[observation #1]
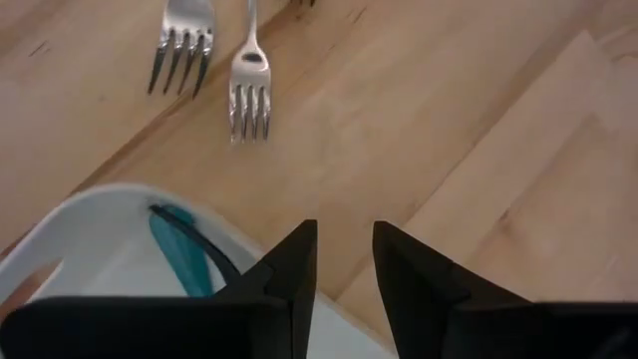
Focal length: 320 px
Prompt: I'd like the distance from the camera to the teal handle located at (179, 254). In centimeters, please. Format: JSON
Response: {"value_cm": 16.2}

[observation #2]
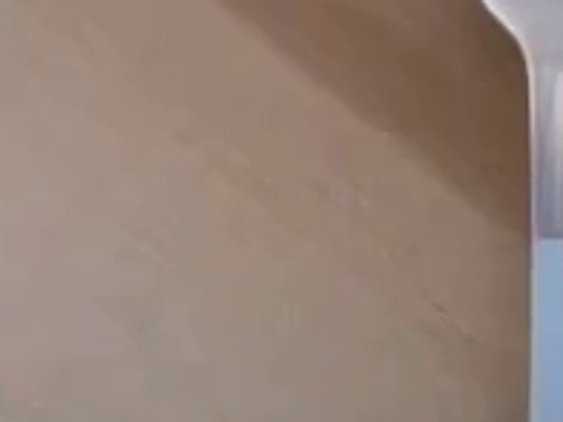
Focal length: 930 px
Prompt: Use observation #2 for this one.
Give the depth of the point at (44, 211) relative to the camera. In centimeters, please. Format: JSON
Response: {"value_cm": 12.1}

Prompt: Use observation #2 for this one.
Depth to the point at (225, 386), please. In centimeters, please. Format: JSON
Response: {"value_cm": 10.9}

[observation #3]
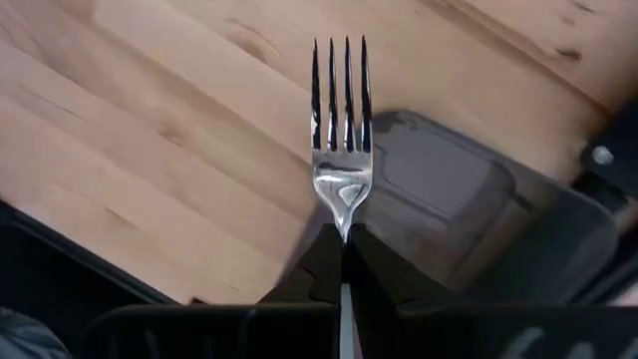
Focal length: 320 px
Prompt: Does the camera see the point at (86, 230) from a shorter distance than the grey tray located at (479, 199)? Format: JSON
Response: {"value": false}

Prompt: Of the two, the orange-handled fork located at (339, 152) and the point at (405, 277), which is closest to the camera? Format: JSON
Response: {"value": "point at (405, 277)"}

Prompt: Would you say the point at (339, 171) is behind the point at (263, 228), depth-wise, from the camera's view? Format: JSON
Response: {"value": false}

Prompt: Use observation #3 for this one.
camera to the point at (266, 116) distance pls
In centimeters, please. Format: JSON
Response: {"value_cm": 24.0}

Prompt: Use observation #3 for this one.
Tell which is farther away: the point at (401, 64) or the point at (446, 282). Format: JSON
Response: {"value": "point at (446, 282)"}

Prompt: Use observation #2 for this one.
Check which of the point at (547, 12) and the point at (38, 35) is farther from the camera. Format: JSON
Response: {"value": "point at (38, 35)"}

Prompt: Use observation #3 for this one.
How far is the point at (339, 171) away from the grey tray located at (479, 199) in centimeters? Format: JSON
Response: {"value_cm": 16.8}

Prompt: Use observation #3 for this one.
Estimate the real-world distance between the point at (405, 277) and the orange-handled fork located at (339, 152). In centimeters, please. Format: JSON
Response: {"value_cm": 5.3}

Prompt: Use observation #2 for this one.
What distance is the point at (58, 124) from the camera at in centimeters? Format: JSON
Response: {"value_cm": 12.4}

